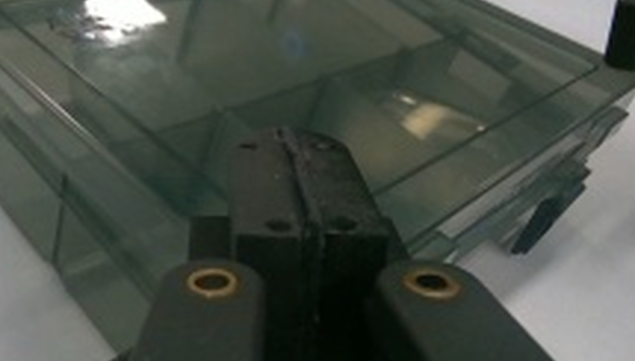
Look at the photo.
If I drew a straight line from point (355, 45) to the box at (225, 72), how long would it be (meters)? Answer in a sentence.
The segment joining point (355, 45) and the box at (225, 72) has a length of 0.061 metres.
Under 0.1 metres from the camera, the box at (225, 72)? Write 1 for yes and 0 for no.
0
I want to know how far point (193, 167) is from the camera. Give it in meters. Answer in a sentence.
Point (193, 167) sits 0.150 metres from the camera.
